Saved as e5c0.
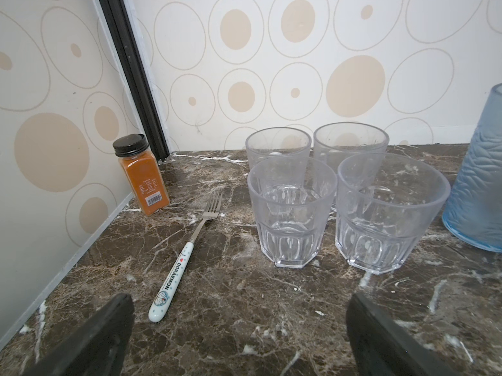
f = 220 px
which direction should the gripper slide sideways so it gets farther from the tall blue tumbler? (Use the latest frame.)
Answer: left
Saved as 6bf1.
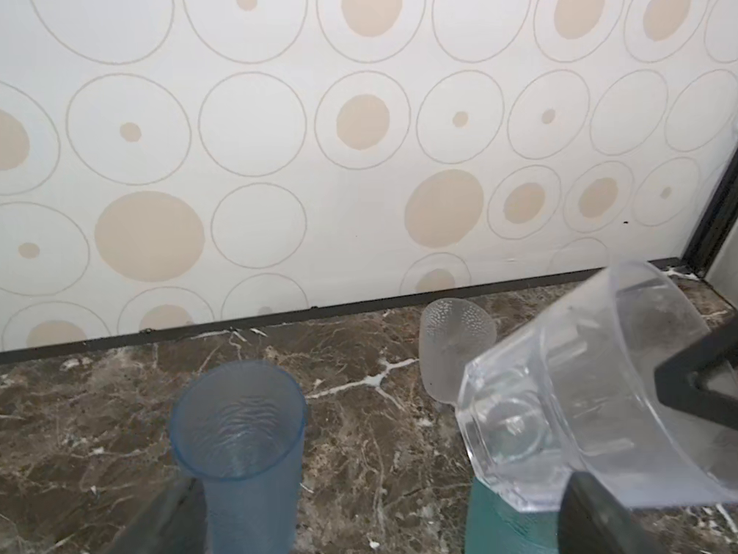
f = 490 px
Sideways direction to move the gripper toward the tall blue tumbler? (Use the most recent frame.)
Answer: left
